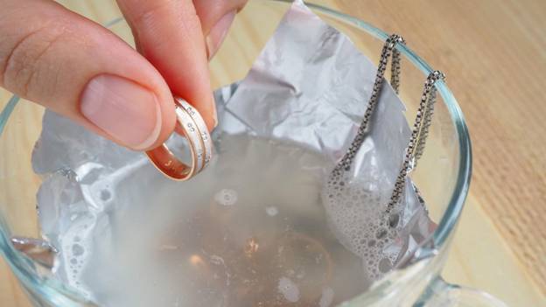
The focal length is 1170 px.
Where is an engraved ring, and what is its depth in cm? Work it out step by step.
Position in the image: (194, 143)
Opposite edges: (174, 179), (195, 109)
Span in pixels = √((195 - 174)² + (179 - 109)²) = 73 px
Physical span ≈ 1.9 cm
Distance from the camera = focal length · physical span / span in pixels = 1170 · 1.9 / 73 = 30.5 cm
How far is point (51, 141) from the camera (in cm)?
33.5
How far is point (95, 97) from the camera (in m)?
0.28
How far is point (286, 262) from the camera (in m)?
0.33
